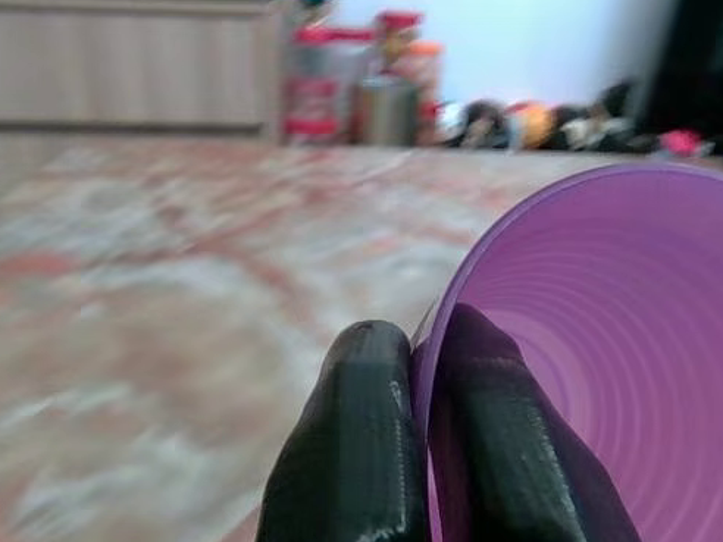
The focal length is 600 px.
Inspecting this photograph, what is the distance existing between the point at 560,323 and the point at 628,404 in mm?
24

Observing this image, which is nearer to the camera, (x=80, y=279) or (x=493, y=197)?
(x=80, y=279)

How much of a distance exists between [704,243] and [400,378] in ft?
0.250

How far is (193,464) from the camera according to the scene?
27.4 cm

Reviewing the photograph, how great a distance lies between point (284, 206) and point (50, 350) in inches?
11.28

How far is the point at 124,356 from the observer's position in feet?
1.151

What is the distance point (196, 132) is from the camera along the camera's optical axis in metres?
0.918

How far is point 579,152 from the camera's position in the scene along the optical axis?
4.531ft

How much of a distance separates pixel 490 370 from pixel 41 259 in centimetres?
47.2

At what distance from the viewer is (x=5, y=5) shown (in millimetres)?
832

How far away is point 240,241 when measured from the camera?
20.13 inches

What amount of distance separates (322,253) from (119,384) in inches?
8.36

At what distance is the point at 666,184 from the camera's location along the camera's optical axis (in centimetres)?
9.8

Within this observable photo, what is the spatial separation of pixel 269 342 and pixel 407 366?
30.0 cm

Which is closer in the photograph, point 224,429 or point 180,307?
point 224,429

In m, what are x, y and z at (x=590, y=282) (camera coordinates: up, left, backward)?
(-0.003, -0.051, -0.132)

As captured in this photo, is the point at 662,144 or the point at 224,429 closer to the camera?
the point at 224,429

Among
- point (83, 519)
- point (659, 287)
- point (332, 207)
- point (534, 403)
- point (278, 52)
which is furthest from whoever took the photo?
point (278, 52)

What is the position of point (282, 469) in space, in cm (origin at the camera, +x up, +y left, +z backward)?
(-2.2, 0.9, -6.6)

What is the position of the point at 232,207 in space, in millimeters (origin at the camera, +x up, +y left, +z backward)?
(62, 125, -586)

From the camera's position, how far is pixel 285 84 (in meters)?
1.106

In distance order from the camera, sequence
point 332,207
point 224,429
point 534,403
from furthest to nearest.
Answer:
1. point 332,207
2. point 224,429
3. point 534,403

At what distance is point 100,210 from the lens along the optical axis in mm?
563
